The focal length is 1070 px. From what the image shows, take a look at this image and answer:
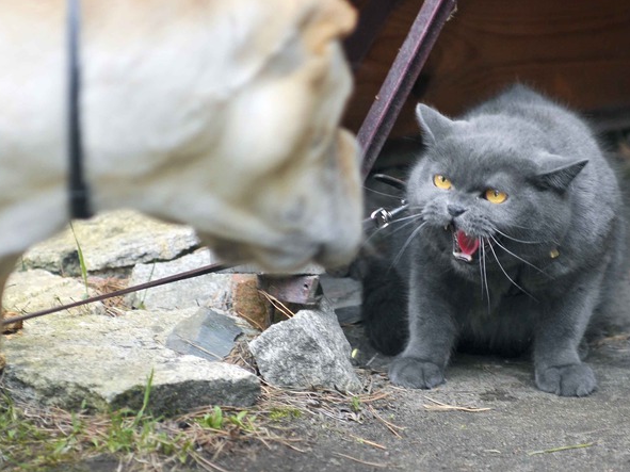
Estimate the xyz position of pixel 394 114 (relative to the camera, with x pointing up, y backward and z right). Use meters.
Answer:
(0.39, -3.49, 0.26)

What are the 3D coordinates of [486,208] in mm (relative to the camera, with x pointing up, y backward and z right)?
(88, -3404, 547)

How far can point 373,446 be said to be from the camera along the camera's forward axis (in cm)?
301

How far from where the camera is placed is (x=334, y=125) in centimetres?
185

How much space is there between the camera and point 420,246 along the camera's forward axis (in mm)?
3781

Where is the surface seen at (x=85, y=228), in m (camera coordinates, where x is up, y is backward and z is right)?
(0.03, -4.42, -0.93)

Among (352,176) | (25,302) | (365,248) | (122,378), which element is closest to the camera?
(352,176)

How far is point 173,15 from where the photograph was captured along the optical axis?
5.49 ft

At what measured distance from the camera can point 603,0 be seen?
250 inches

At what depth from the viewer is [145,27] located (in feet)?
5.47

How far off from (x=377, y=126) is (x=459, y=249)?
1.59 feet

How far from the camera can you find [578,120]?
14.0ft

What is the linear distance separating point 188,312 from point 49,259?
30.6 inches

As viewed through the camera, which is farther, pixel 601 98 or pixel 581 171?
pixel 601 98

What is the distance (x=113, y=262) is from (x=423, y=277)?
1173 mm

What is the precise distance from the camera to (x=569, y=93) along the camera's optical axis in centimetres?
636

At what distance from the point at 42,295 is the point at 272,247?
1.92 meters

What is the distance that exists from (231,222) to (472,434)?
1572 mm

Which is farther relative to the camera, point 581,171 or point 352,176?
point 581,171

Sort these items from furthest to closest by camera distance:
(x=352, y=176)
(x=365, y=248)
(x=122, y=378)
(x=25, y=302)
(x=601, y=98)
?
(x=601, y=98) > (x=365, y=248) > (x=25, y=302) > (x=122, y=378) > (x=352, y=176)

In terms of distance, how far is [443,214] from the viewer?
343 centimetres

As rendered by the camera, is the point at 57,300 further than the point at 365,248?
No

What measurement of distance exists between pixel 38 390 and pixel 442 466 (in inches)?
44.4
